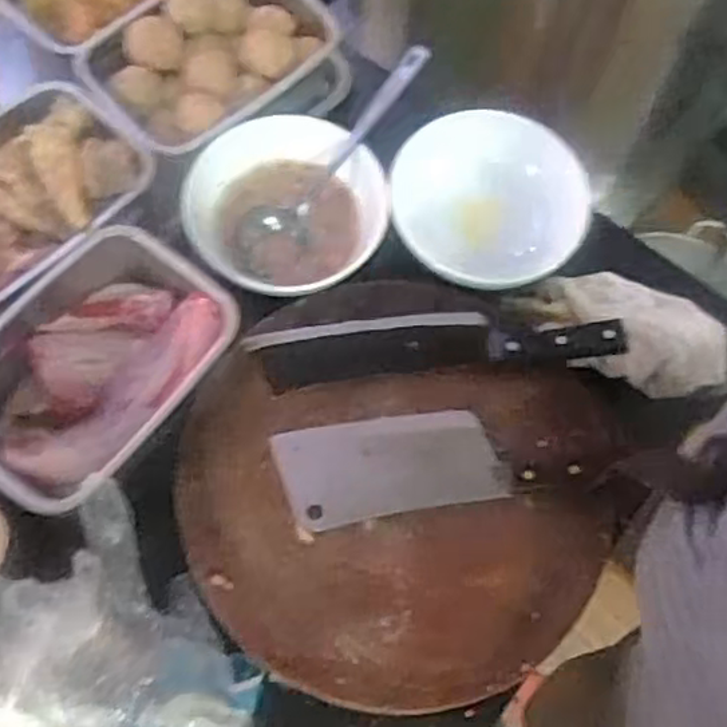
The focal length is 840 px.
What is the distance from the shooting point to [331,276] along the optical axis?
0.723 metres

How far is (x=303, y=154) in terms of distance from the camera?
721 mm

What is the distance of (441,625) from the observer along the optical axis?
2.063 feet

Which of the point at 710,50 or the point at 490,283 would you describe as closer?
the point at 490,283

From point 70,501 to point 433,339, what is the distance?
0.306m

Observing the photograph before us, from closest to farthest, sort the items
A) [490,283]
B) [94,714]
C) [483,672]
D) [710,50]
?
[94,714]
[483,672]
[490,283]
[710,50]

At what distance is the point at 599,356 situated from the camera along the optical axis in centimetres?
67.1

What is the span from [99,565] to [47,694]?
0.087 metres

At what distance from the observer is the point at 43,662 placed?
0.535m

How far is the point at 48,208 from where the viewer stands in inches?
25.72

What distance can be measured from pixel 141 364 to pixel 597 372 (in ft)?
1.182

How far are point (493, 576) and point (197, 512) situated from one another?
0.228 meters

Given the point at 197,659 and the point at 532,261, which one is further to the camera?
the point at 532,261

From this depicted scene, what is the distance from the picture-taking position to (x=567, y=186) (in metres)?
0.719

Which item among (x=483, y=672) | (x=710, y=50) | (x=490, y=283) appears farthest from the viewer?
(x=710, y=50)

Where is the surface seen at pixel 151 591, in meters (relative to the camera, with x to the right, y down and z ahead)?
(-0.149, 0.160, 0.593)

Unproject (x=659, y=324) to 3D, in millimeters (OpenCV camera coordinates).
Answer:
(244, -32, 691)

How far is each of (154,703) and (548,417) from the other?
355mm

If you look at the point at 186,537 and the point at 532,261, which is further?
the point at 532,261

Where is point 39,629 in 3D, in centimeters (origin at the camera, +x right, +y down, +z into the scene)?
(-20.9, 17.2, 54.3)

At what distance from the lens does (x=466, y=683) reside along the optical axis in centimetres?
60.9

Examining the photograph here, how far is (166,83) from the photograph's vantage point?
2.362 feet

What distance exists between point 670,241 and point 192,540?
961mm
